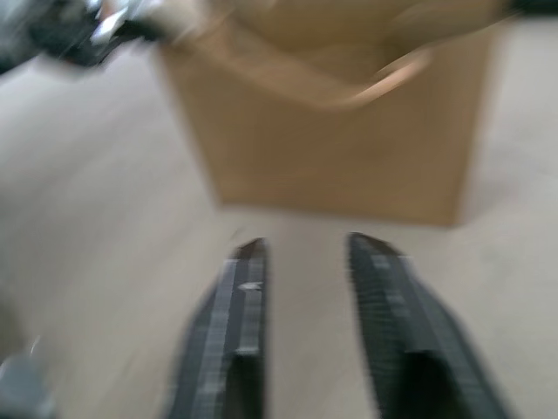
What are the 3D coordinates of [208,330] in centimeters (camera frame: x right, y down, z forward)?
(-1.2, 2.2, 6.3)

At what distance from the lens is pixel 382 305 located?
0.070 metres

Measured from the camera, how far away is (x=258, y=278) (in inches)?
2.93

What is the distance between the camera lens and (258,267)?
0.078 metres

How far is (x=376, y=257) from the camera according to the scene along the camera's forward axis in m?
0.078

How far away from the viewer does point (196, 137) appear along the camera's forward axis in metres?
0.251

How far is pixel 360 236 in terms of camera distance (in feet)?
0.296

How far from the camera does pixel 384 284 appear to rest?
0.071m

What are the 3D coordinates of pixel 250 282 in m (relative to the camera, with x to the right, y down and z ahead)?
(-0.005, 0.016, 0.073)

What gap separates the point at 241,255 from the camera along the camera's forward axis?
0.273 feet

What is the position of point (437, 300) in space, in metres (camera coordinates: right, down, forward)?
(0.034, 0.019, 0.070)

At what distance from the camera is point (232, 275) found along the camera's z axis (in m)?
0.075
